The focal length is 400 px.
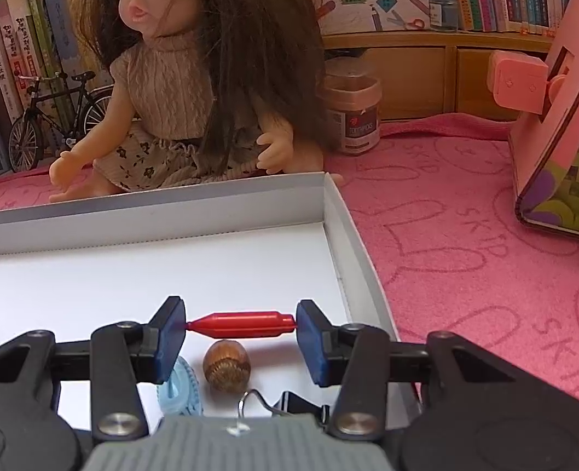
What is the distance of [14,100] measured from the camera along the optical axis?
355 millimetres

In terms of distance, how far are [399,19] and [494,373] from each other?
342 mm

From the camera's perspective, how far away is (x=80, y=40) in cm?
34.7

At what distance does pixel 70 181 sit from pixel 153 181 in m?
0.071

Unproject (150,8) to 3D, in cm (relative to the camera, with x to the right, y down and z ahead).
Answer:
(-8.9, -15.0, 22.9)

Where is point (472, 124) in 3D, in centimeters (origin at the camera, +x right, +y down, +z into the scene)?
(17.4, -10.0, 34.6)

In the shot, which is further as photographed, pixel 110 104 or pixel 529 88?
pixel 110 104

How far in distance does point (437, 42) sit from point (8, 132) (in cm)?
45.9

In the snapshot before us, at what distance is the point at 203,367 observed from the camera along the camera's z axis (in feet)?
0.516

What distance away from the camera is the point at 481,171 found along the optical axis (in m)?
0.295

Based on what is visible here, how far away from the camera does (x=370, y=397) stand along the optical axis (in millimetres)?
68

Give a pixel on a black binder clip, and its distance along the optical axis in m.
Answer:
[289,402], 0.140 m

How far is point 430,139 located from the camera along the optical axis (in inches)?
13.67

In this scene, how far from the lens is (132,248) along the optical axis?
0.241 metres

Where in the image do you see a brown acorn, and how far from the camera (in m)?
(226,363), 0.154 m

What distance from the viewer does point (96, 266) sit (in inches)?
9.01

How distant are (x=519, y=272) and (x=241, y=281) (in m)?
0.155

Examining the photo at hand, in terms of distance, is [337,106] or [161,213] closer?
[161,213]

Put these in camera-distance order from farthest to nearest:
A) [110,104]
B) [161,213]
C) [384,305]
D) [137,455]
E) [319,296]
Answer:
[110,104], [161,213], [319,296], [384,305], [137,455]
